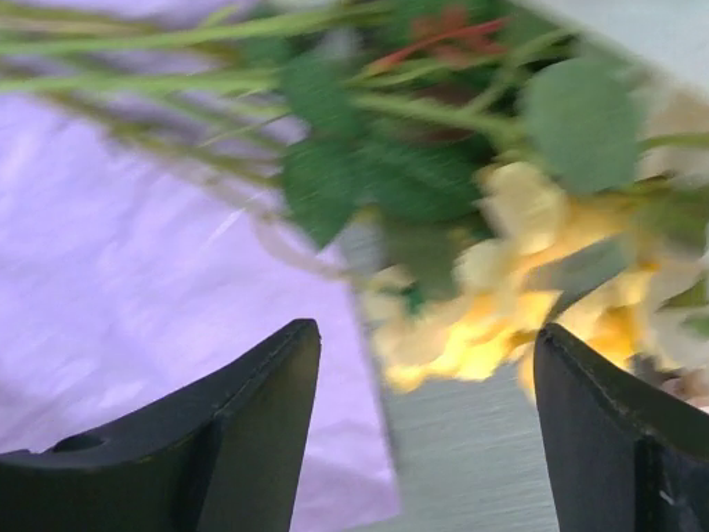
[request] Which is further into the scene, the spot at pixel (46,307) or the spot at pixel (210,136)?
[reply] The spot at pixel (46,307)
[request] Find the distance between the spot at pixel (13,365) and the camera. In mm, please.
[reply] 327 mm
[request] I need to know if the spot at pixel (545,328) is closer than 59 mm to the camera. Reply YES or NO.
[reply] NO
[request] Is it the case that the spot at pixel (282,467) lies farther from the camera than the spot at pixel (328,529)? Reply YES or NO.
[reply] NO
